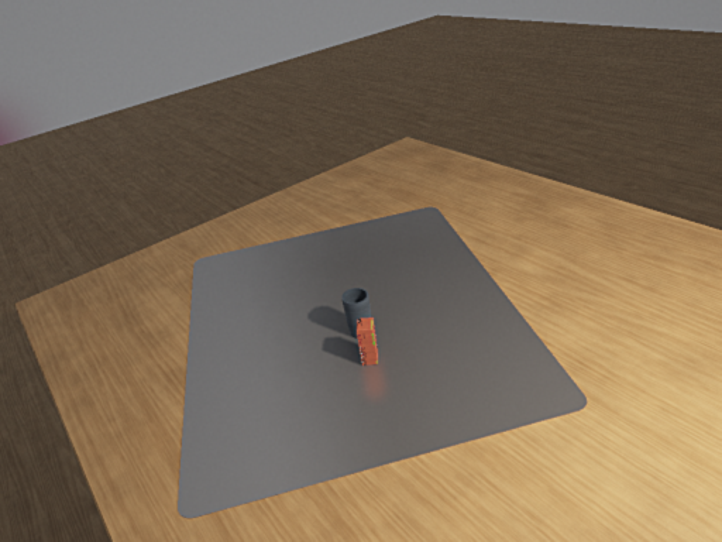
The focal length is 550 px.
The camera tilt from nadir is 57°.
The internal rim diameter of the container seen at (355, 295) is 27 millimeters.
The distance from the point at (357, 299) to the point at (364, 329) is 74 millimeters.
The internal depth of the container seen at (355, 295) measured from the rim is 50 millimeters.
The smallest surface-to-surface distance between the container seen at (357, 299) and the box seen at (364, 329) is 24 millimeters.
